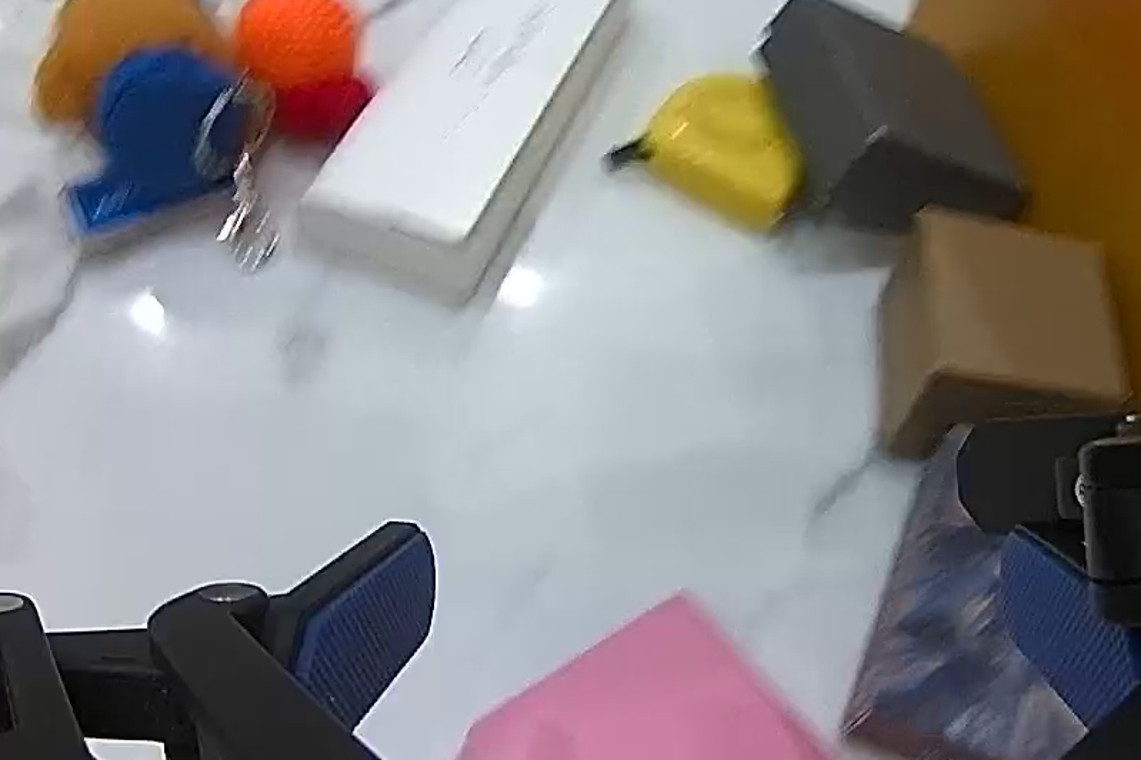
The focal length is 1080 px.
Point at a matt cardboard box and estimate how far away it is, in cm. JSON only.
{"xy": [991, 319], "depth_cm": 27.7}
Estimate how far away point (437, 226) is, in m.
0.279
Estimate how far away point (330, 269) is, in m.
0.298
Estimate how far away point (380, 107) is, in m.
0.304
